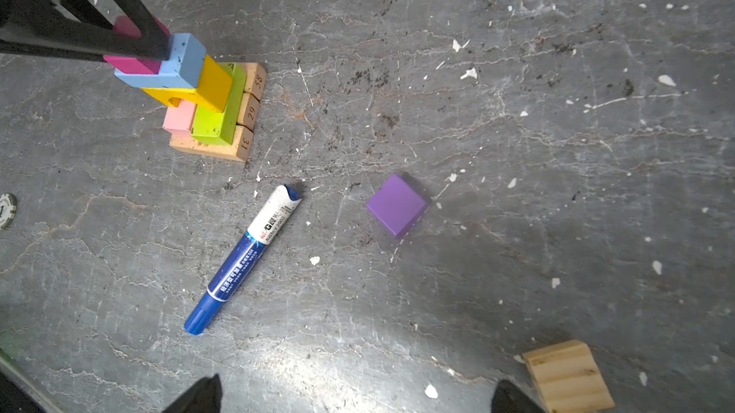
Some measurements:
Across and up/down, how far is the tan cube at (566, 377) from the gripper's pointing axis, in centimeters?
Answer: right 11.2cm, down 4.7cm
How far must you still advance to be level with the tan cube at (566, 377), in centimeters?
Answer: 3.9cm
